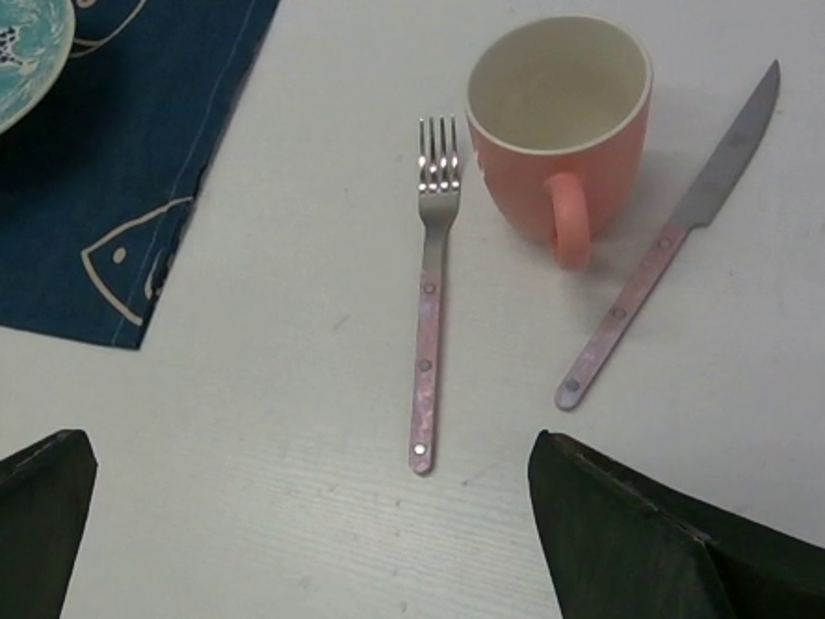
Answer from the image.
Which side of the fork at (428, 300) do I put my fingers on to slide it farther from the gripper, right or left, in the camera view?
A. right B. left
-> B.
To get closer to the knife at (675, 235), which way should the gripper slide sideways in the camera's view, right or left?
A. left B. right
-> B.
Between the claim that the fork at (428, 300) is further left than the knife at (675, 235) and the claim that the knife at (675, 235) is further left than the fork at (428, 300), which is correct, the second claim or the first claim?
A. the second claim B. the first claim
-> B.
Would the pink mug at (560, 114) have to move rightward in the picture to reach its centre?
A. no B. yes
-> A.
